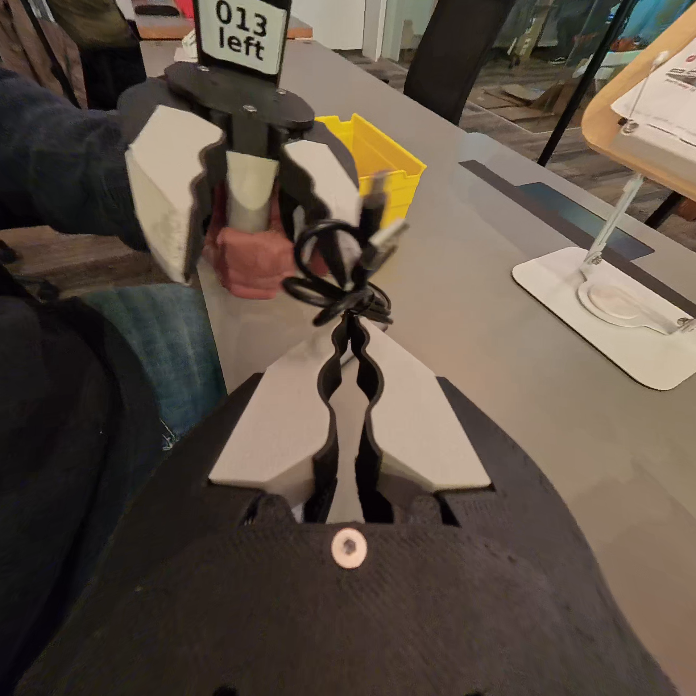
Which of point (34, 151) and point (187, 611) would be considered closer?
point (187, 611)

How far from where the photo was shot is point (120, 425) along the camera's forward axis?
10.04 inches

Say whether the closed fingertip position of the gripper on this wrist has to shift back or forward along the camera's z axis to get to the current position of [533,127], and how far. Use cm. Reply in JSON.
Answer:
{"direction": "forward", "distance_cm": 273.1}

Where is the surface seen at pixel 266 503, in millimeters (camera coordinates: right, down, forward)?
(-17, 32, 59)

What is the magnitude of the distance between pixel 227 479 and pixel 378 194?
9.4 cm

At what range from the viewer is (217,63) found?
0.16 metres

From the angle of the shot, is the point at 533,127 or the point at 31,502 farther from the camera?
the point at 533,127

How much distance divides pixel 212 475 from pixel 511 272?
47.6 cm

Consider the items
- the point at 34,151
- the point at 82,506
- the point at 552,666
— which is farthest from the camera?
the point at 34,151

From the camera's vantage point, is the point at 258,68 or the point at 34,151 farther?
the point at 34,151

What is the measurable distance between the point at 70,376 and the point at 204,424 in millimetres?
240

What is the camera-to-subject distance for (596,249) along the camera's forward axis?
41.4 cm

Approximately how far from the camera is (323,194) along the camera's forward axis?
0.405 feet

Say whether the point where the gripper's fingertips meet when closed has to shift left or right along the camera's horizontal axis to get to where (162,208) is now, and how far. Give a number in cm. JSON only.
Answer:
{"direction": "left", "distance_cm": 6.0}

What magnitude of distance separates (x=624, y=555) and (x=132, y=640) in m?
0.33

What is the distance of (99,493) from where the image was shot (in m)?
0.22

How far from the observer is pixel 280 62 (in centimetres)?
16.5

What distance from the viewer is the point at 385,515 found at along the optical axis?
0.772 feet

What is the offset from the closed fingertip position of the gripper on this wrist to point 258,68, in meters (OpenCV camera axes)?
(-0.051, -0.144, 0.013)

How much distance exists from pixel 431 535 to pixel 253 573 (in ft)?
0.10

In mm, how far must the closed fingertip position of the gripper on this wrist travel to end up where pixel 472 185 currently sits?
594

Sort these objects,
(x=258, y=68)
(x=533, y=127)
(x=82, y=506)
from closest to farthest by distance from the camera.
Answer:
1. (x=258, y=68)
2. (x=82, y=506)
3. (x=533, y=127)

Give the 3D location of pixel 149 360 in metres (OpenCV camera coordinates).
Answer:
(-0.217, 0.013, 0.318)

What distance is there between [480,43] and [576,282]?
3.507ft

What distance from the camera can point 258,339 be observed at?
0.33 meters

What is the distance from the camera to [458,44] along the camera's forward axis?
3.404ft

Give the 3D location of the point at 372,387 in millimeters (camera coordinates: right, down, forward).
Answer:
(8, 14, 101)
